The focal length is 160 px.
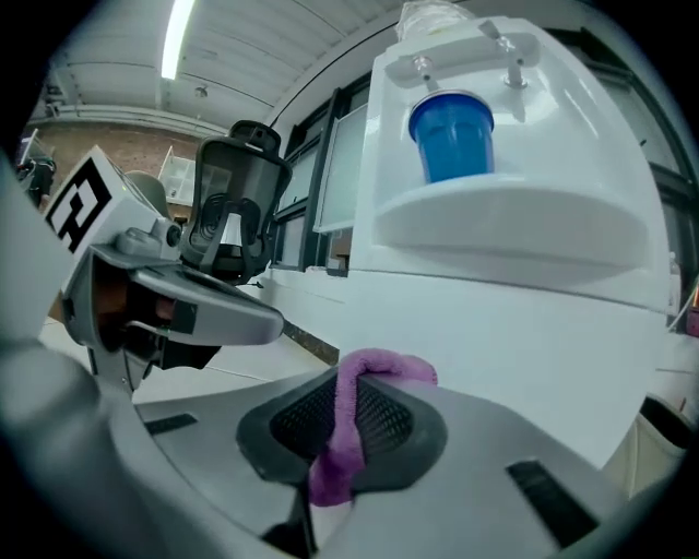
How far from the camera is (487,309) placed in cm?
8.9

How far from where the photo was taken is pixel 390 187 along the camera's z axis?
0.528 ft

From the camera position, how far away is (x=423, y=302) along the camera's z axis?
120 mm

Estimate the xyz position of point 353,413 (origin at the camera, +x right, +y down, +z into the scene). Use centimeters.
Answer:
(0.3, 8.0, 8.9)

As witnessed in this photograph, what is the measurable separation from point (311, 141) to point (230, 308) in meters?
2.106

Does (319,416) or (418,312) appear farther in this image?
(418,312)

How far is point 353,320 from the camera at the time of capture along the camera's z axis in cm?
16.8

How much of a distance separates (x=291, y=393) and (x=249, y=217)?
0.942 metres

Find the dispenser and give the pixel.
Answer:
[525,294]

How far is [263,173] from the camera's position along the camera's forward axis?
28.40 inches

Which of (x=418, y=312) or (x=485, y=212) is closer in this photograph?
(x=485, y=212)

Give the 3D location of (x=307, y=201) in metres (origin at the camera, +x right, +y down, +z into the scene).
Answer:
(-0.358, -0.738, 1.315)

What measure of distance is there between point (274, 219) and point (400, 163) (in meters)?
2.121

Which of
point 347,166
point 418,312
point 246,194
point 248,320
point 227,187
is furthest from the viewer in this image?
point 347,166

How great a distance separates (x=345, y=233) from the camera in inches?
48.64

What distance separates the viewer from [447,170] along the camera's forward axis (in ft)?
0.281

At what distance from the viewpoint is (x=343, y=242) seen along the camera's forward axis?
133.4 cm

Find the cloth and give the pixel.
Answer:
(339, 449)

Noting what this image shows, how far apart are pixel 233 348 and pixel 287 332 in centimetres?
31.9
